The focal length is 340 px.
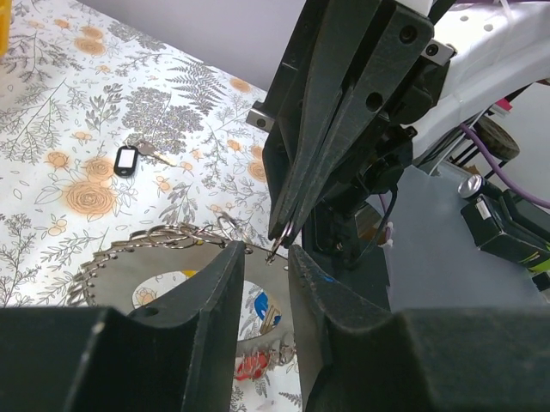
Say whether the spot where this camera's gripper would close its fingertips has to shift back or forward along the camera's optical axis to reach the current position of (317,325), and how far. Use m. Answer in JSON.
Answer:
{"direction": "back", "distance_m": 0.084}

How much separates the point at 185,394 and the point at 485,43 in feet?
1.202

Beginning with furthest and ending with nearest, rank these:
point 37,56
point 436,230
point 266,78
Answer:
point 266,78
point 436,230
point 37,56

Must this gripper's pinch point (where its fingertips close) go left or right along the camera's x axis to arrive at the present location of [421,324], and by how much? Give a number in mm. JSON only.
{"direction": "right", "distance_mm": 16}

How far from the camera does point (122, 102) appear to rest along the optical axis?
43.1 centimetres

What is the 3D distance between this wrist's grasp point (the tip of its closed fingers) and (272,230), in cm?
1.0

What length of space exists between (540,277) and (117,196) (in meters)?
0.755

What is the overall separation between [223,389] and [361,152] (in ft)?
0.508

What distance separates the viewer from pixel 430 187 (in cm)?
68.3

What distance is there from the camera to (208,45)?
1.985 feet

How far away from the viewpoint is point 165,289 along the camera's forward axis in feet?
0.983

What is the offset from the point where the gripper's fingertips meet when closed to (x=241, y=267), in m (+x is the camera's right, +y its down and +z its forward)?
(-0.010, 0.007, -0.007)

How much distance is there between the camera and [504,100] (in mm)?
1260

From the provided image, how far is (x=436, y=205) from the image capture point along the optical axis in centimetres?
64.4

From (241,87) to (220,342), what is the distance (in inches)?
22.50

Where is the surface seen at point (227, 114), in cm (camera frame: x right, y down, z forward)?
(-6.3, -14.6, 52.1)

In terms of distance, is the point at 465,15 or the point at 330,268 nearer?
the point at 465,15

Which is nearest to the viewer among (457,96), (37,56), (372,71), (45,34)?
(372,71)

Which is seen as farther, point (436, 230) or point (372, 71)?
point (436, 230)

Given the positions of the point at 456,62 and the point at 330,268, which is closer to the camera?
the point at 456,62

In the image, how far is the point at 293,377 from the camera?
0.301 meters

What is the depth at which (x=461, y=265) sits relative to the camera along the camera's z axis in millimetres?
549

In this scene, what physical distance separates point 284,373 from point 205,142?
0.300 meters

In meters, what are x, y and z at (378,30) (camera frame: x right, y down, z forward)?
(0.052, -0.085, 0.158)

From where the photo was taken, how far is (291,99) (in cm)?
19.0

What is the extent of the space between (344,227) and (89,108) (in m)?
0.353

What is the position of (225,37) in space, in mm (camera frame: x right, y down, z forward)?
(-76, -306, 595)
